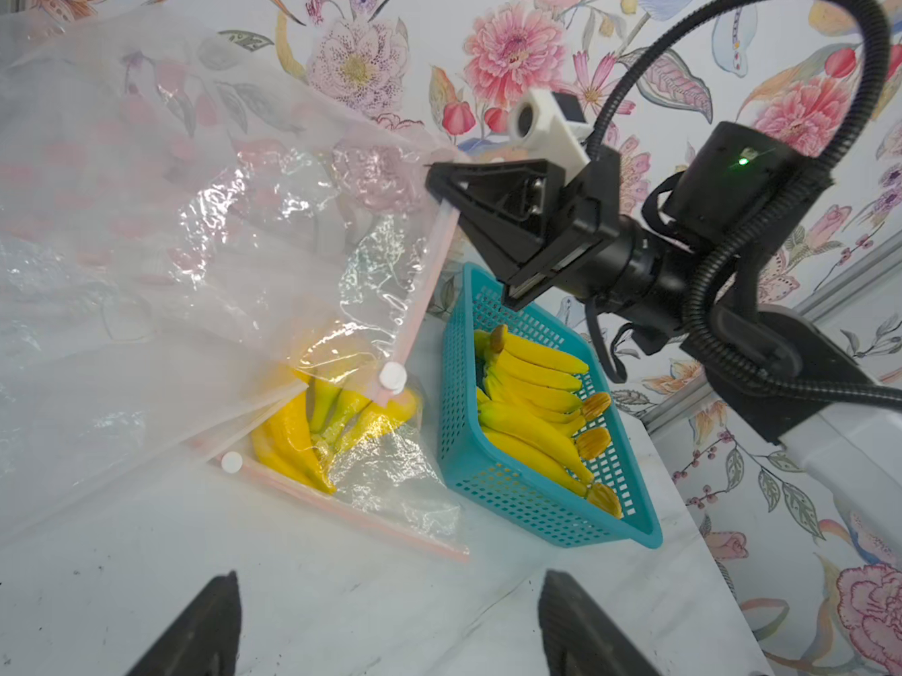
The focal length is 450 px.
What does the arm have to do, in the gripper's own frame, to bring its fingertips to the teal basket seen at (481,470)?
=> Right by 91 mm, down by 227 mm, forward by 294 mm.
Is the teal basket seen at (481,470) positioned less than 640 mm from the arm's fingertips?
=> Yes.
